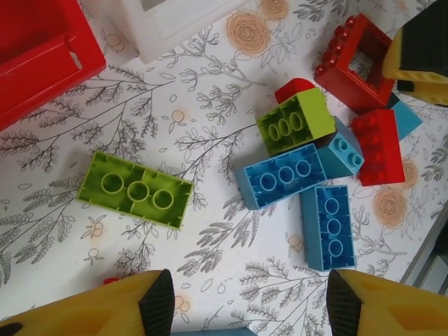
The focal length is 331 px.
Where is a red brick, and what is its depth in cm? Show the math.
Pixel: (378, 147)
Edges: (372, 110), (382, 183)
Size in pixels = sqrt((382 - 372)**2 + (183 - 110)**2) = 74 px
Real size ~ 6.3 cm
Depth = focal length * real size / size in pixels = 331 * 6.3 / 74 = 28.2 cm
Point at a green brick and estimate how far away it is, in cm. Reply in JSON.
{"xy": [135, 189], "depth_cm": 20.7}
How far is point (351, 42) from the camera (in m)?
0.277
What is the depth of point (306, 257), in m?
0.266
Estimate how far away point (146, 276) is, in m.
0.085
